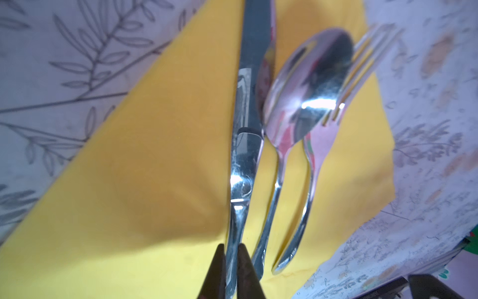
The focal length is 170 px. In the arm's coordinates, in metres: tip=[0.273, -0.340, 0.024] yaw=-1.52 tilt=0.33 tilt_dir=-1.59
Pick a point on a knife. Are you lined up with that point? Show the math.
Knife: at (258, 44)
Spot straight below the gripper: (225, 238)
Error right in the picture ≈ 0.014 m
Error up in the picture ≈ 0.094 m
Picture right, in the arm's axes = (cos(yaw), sin(yaw)) = (cos(-1.52), sin(-1.52)) = (0.051, -0.999)
Picture up, in the arm's axes = (-sin(yaw), cos(yaw)) = (0.999, 0.051)
Move = error right × picture right + error up × picture up = 0.014 × (0.051, -0.999) + 0.094 × (0.999, 0.051) = (0.095, -0.009) m
Goal = tip + move = (0.273, -0.340) + (0.095, -0.009) = (0.368, -0.349) m
Length of the move = √(0.095² + (-0.009)²) = 0.095 m
Lined up (within 0.02 m)? 0.095 ≥ 0.02, so no
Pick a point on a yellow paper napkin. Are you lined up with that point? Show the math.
Yellow paper napkin: at (121, 233)
Spot straight below the gripper: (225, 238)
Error right in the picture ≈ -0.050 m
Error up in the picture ≈ 0.023 m
Picture right, in the arm's axes = (cos(yaw), sin(yaw)) = (cos(-1.52), sin(-1.52)) = (0.051, -0.999)
Picture up, in the arm's axes = (-sin(yaw), cos(yaw)) = (0.999, 0.051)
Move = error right × picture right + error up × picture up = -0.050 × (0.051, -0.999) + 0.023 × (0.999, 0.051) = (0.020, 0.051) m
Goal = tip + move = (0.273, -0.340) + (0.020, 0.051) = (0.293, -0.289) m
Length of the move = √(0.020² + 0.051²) = 0.055 m
Lined up (within 0.02 m)? 0.055 ≥ 0.02, so no
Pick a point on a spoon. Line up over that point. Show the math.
Spoon: at (306, 94)
Spot straight below the gripper: (225, 238)
Error right in the picture ≈ 0.031 m
Error up in the picture ≈ 0.079 m
Picture right, in the arm's axes = (cos(yaw), sin(yaw)) = (cos(-1.52), sin(-1.52)) = (0.051, -0.999)
Picture up, in the arm's axes = (-sin(yaw), cos(yaw)) = (0.999, 0.051)
Move = error right × picture right + error up × picture up = 0.031 × (0.051, -0.999) + 0.079 × (0.999, 0.051) = (0.081, -0.027) m
Goal = tip + move = (0.273, -0.340) + (0.081, -0.027) = (0.354, -0.367) m
Length of the move = √(0.081² + (-0.027)²) = 0.085 m
Lined up before moving (within 0.02 m)? 0.085 ≥ 0.02, so no
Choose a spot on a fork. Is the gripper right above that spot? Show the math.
Fork: at (371, 50)
Spot straight below the gripper: (225, 238)
Error right in the picture ≈ 0.074 m
Error up in the picture ≈ 0.093 m
Picture right, in the arm's axes = (cos(yaw), sin(yaw)) = (cos(-1.52), sin(-1.52)) = (0.051, -0.999)
Picture up, in the arm's axes = (-sin(yaw), cos(yaw)) = (0.999, 0.051)
Move = error right × picture right + error up × picture up = 0.074 × (0.051, -0.999) + 0.093 × (0.999, 0.051) = (0.097, -0.069) m
Goal = tip + move = (0.273, -0.340) + (0.097, -0.069) = (0.370, -0.409) m
Length of the move = √(0.097² + (-0.069)²) = 0.119 m
Lined up (within 0.02 m)? 0.119 ≥ 0.02, so no
